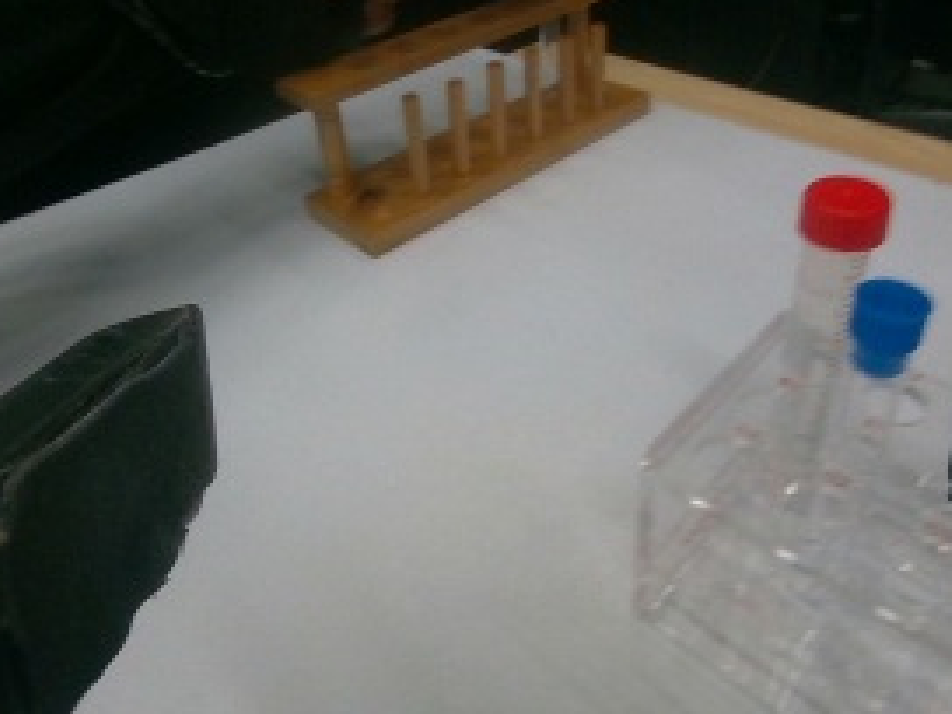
**What is the length of the blue cap seen at 894,302 at its widest or tallest, whichever is longer?**
0.9 in

**Give me the range from the camera to the wooden test-tube rack seen at 383,201.
A. 7.8 in B. 16.9 in**
B

